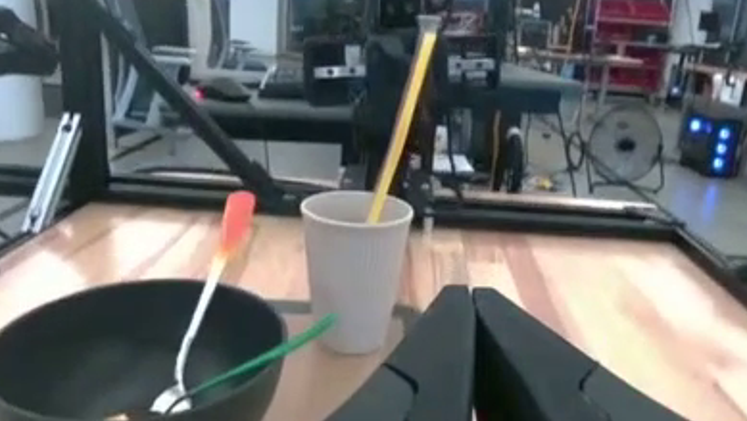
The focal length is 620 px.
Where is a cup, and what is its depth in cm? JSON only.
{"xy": [358, 268], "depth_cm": 43.4}
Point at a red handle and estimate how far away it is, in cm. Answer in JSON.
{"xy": [233, 222], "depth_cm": 41.3}
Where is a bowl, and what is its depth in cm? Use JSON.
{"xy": [133, 360], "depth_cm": 37.1}
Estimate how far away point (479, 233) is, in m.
0.743
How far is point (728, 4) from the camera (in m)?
4.978
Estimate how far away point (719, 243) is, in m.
3.296
